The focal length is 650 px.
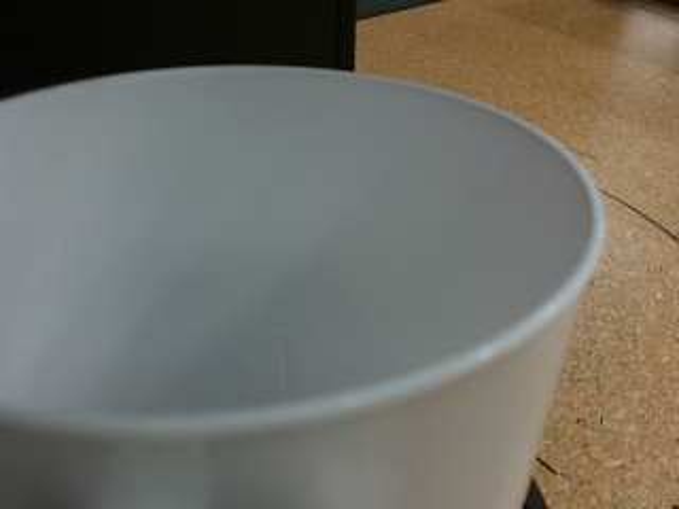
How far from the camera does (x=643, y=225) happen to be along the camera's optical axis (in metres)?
0.283

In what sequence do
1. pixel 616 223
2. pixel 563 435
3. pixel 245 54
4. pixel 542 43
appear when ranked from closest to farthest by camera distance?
pixel 245 54 < pixel 563 435 < pixel 616 223 < pixel 542 43

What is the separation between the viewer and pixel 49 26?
0.339 ft

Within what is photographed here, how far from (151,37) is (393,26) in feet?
1.373

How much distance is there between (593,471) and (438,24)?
0.405 meters

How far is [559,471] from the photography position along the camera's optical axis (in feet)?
0.594

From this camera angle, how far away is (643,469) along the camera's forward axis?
0.599 feet

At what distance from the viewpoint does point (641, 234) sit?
0.911 feet

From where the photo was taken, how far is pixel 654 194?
0.307 m

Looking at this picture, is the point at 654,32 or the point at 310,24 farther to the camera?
the point at 654,32

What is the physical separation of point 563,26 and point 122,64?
0.472m

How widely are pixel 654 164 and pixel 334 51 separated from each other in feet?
0.815

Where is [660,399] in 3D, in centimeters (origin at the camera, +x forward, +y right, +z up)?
(20.3, 9.6, -4.5)

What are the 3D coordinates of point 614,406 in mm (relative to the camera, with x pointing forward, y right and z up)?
(201, 81, -47)

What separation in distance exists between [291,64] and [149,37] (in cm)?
3.0

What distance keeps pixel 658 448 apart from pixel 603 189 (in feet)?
0.497

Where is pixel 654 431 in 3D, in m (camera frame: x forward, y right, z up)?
(0.193, 0.090, -0.052)

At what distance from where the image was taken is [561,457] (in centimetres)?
18.5

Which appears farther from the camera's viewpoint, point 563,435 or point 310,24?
point 563,435

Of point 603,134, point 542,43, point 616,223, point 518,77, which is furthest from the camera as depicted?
point 542,43

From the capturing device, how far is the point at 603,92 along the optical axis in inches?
15.98

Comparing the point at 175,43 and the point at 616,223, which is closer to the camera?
the point at 175,43

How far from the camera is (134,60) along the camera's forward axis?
114mm
